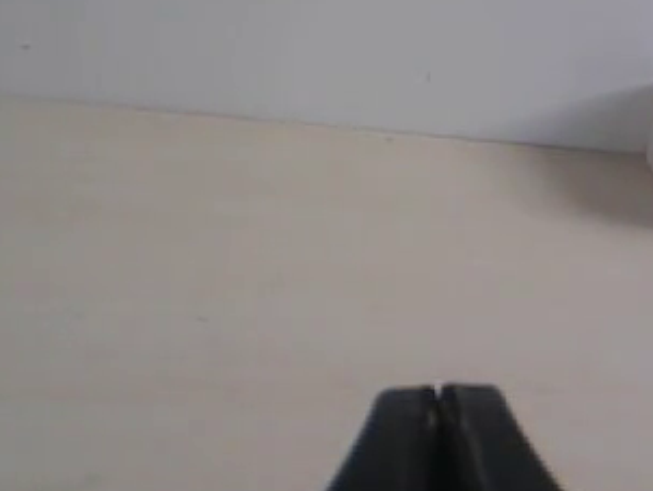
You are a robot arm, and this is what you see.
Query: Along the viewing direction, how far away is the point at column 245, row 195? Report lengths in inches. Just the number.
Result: 24.2
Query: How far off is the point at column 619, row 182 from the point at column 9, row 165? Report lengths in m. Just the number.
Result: 0.387
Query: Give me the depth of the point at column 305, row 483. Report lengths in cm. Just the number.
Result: 41.6
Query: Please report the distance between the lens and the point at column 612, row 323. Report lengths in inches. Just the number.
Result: 21.7
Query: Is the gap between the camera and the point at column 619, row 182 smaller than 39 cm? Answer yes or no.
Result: No.
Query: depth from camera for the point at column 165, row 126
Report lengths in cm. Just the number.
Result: 67.9
